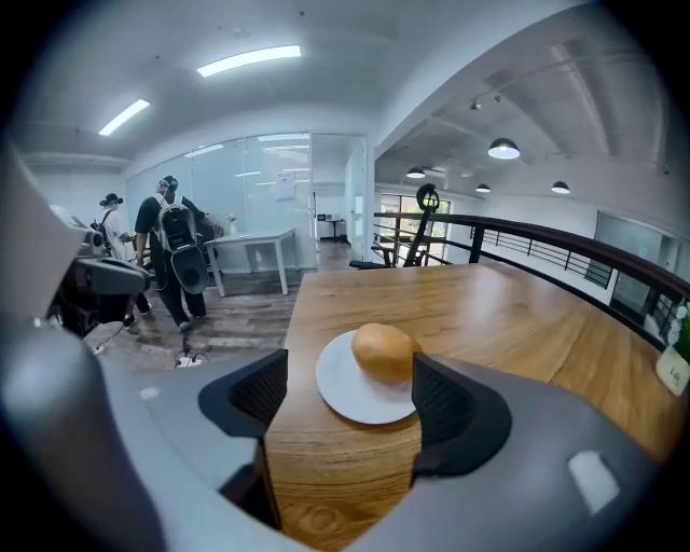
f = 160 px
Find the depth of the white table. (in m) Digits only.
1.67
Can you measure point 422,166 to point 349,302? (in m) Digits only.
5.94
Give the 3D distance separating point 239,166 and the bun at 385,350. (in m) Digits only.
3.31
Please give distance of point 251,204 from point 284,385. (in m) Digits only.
3.09
